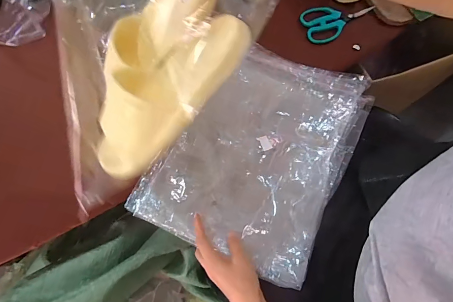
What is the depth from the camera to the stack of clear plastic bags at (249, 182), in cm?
50.8
